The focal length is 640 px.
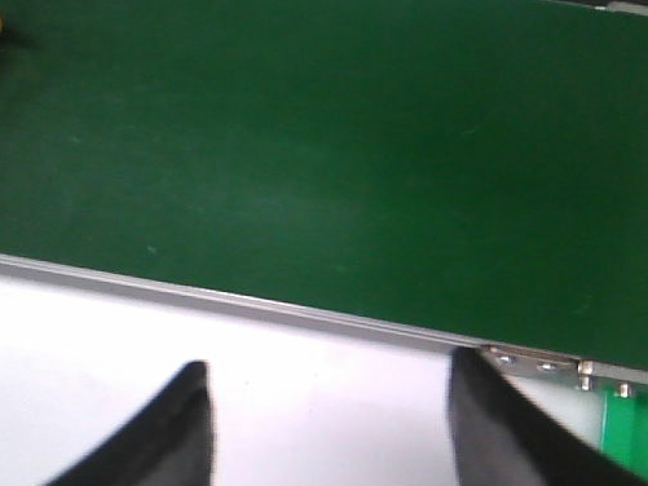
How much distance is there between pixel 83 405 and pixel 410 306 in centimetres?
16.4

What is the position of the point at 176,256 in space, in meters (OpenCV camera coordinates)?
(-0.056, 0.005, 0.244)

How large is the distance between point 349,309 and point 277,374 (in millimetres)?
82

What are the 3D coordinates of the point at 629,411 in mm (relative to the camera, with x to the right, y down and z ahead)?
(129, 71, 272)

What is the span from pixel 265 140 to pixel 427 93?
70 millimetres

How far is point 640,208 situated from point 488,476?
198 millimetres

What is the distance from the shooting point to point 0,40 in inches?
10.35

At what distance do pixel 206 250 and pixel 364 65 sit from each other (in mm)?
101

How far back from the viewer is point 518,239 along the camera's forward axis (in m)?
0.251

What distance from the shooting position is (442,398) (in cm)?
30.8

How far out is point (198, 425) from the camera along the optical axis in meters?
0.101

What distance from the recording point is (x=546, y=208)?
25.4 centimetres

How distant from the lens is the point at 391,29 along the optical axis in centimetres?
27.1

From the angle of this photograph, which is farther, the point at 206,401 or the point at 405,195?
the point at 405,195

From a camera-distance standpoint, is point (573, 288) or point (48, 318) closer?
point (573, 288)

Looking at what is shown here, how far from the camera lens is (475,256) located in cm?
24.9

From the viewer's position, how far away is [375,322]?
0.242 meters

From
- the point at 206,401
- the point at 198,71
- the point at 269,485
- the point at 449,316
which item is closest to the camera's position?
the point at 206,401

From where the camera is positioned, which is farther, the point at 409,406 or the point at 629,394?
the point at 409,406

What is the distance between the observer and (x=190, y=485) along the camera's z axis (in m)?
0.097

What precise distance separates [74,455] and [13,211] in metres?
0.119

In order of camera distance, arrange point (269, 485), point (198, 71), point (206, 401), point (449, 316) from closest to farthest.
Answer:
1. point (206, 401)
2. point (449, 316)
3. point (198, 71)
4. point (269, 485)

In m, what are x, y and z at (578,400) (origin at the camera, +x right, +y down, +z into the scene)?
(0.115, 0.071, 0.290)
